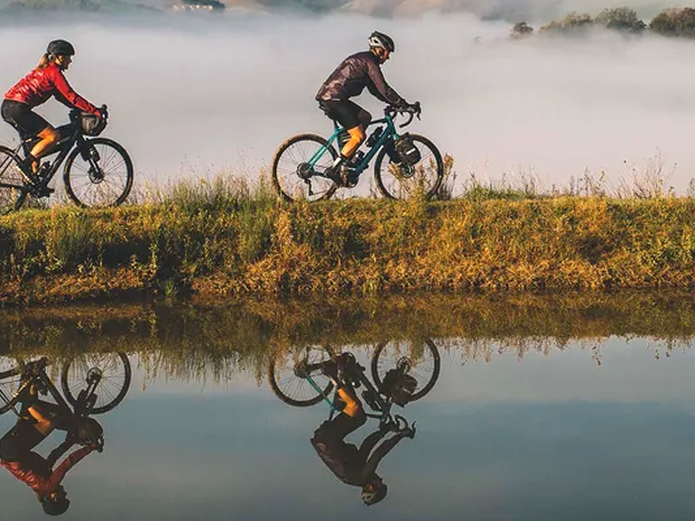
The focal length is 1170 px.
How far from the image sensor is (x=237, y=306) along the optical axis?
41.0 ft

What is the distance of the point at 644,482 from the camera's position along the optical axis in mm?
6780

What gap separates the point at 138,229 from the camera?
13.7 metres

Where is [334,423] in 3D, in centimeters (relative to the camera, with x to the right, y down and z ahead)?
(-9, 115, 824)

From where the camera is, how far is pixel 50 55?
43.4ft

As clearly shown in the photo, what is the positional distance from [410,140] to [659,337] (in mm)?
4636

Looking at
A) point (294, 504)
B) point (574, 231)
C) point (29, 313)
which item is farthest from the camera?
point (574, 231)

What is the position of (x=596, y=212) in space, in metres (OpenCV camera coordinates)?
(3.13, -0.60, 14.85)

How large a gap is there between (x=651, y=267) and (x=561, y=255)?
106cm

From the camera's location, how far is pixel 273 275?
13214mm

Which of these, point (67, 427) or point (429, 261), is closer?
point (67, 427)

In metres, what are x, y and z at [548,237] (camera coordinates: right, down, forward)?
(2.43, -0.28, 14.31)

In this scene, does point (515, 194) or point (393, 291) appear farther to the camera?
point (515, 194)

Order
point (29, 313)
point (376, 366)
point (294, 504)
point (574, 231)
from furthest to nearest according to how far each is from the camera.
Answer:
point (574, 231), point (29, 313), point (376, 366), point (294, 504)

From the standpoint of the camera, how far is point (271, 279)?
1319 centimetres

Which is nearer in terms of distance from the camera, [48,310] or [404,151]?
[48,310]

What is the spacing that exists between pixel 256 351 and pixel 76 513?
13.7 feet

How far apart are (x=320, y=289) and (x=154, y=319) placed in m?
2.22

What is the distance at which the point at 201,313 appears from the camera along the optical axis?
12.2 meters

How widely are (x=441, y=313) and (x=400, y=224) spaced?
2.37 m

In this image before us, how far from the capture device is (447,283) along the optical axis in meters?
13.5

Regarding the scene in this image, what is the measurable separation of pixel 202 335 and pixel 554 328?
135 inches

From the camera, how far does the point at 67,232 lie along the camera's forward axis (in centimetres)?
1319
